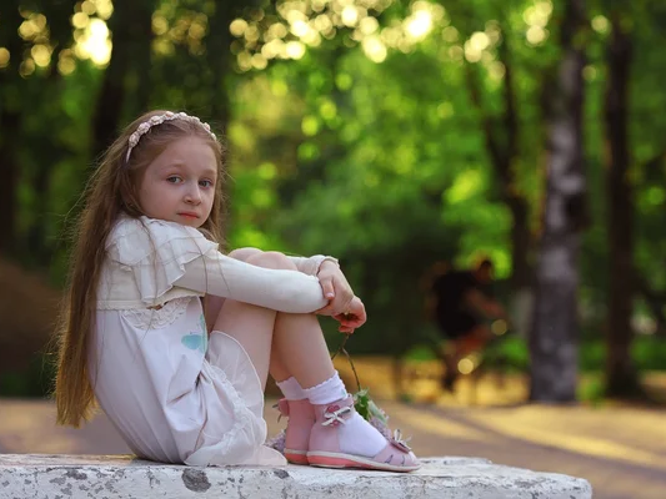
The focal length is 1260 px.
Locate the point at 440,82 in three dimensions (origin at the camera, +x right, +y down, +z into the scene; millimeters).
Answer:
(2094, -3251, 24566)

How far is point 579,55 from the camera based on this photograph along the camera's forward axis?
16192mm

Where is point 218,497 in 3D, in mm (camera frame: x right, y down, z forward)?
(-350, 756, 3841)

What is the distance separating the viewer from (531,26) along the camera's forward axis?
20005 mm

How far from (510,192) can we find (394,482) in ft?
72.6

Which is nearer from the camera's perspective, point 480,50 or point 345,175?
point 480,50

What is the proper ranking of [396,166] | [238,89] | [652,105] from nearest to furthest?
1. [238,89]
2. [652,105]
3. [396,166]

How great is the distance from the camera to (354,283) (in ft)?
117

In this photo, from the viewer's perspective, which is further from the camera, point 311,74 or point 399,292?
point 399,292

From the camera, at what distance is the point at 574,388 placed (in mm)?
16395

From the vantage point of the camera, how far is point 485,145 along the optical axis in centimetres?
2625

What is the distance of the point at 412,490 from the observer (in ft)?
13.4

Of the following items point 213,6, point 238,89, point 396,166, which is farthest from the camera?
point 396,166

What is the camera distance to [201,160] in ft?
14.1

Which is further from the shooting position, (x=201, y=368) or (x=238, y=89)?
(x=238, y=89)

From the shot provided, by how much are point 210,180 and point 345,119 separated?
58.8 ft

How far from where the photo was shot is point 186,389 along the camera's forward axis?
416cm

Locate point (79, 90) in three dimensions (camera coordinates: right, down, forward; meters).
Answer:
(-5.28, -3.32, 26.24)

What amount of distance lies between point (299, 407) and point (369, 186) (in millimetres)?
25581

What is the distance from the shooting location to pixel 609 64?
20085 millimetres

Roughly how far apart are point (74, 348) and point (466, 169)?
923 inches

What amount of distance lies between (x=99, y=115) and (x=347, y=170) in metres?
15.4

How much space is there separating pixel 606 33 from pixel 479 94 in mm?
6485
